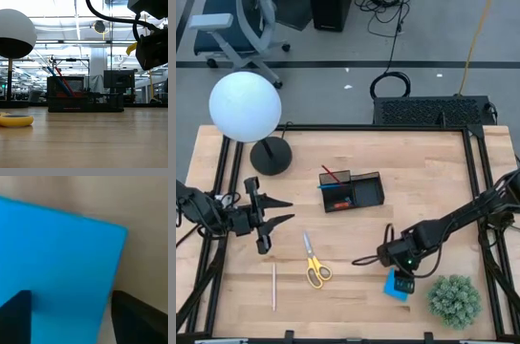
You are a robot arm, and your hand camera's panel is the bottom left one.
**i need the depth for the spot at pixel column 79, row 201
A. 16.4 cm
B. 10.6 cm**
B

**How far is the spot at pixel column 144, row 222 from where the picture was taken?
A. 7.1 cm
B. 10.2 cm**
B

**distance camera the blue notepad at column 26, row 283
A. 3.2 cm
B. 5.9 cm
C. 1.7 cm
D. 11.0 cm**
D

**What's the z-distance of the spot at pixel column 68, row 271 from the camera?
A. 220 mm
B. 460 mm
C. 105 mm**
C

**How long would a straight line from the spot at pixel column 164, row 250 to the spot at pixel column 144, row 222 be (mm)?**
12 mm

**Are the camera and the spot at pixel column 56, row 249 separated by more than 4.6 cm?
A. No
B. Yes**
B

